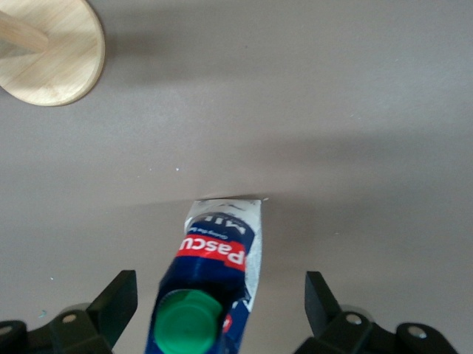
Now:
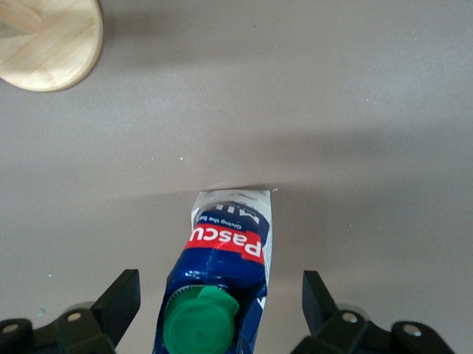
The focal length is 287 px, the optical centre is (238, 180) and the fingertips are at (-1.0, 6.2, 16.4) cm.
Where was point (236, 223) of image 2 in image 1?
[222, 234]
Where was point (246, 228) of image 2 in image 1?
[231, 239]
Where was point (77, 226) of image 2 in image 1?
[78, 231]
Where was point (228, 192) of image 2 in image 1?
[220, 202]
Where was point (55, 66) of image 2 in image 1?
[60, 82]
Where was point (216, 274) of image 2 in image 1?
[202, 279]
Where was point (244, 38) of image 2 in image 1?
[237, 57]
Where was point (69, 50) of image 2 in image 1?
[74, 68]
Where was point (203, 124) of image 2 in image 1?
[198, 137]
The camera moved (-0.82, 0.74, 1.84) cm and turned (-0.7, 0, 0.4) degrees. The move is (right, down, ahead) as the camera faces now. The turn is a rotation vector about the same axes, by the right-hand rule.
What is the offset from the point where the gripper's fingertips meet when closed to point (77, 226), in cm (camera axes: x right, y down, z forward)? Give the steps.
In image 1: (78, 231)
Lens distortion: small
Corrected for the turn = (78, 231) rotated by (0.7, 0, -0.4) degrees = (79, 229)
Disparity in y = 229 − 226 = 3 px, too small to triangulate
Depth by eye ≈ 31.8 cm
Right of the camera ≈ -18.0 cm
Down from the camera ≈ 5.1 cm
From the fingertips = (right, down, depth) − fingertips = (-18.0, 5.1, 31.8) − (-1.0, 6.2, 16.4) = (-17.0, -1.1, 15.4) cm
Between the fingers? no
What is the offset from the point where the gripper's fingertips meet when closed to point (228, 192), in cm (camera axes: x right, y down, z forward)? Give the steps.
In image 1: (220, 202)
Lens distortion: small
Corrected for the turn = (220, 202) rotated by (0.7, 0, -0.4) degrees = (220, 199)
Disparity in x = 220 − 228 = -8 px, too small to triangulate
Depth by eye ≈ 29.7 cm
Right of the camera = (x − centre x) × depth ÷ focal length = (228 − 238) × 29.7 ÷ 287 = -1.0 cm
Down from the camera = (y − centre y) × depth ÷ focal length = (192 − 180) × 29.7 ÷ 287 = 1.2 cm
From the fingertips = (right, down, depth) − fingertips = (-1.0, 1.2, 29.7) − (-1.0, 6.2, 16.4) = (0.0, -5.0, 13.3) cm
Between the fingers? no
